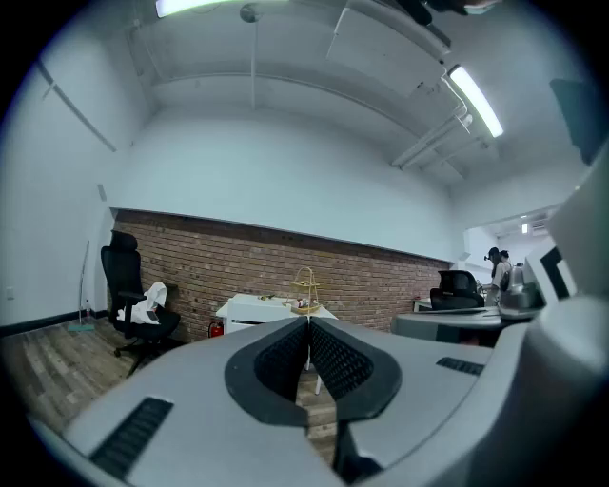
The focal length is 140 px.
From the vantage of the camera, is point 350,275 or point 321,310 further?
point 350,275

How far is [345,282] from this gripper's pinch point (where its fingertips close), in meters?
1.54

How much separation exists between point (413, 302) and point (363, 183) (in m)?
1.85

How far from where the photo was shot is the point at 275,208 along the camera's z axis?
1.33 meters

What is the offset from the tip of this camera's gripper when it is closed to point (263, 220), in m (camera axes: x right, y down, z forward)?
(-0.420, -0.296, 1.186)

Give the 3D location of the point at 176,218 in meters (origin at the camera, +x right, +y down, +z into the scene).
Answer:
(-1.373, -0.295, 1.194)

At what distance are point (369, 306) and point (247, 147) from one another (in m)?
2.31

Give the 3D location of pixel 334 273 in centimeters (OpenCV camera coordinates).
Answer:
(29.2, 29.5, 153.1)

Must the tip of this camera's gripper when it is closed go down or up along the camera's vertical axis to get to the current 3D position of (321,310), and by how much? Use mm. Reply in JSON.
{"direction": "down", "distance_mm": 460}

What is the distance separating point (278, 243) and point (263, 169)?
2.587 ft

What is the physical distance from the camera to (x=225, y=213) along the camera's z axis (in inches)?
47.90

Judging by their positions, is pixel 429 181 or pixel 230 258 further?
pixel 429 181

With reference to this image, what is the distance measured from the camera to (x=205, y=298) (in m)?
1.18

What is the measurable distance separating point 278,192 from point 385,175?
1500mm

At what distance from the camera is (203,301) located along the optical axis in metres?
1.17

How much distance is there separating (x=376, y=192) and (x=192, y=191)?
2.07 m

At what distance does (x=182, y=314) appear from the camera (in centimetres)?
109.5

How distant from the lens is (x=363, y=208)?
5.169 ft

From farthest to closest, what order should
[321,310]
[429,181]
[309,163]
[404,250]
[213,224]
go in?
[429,181]
[404,250]
[309,163]
[213,224]
[321,310]

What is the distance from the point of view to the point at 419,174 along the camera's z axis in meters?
1.98

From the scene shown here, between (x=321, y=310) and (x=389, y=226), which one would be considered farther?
(x=389, y=226)

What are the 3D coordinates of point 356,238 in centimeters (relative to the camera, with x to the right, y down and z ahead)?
(52.6, -8.6, 150.5)

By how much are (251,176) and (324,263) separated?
1.18 meters

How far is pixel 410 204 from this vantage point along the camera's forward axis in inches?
71.06

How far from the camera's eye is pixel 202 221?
1264 mm

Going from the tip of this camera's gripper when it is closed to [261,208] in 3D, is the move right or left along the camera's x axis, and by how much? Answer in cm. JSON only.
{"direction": "left", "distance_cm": 44.5}

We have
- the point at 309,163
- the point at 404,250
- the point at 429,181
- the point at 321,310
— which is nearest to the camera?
the point at 321,310
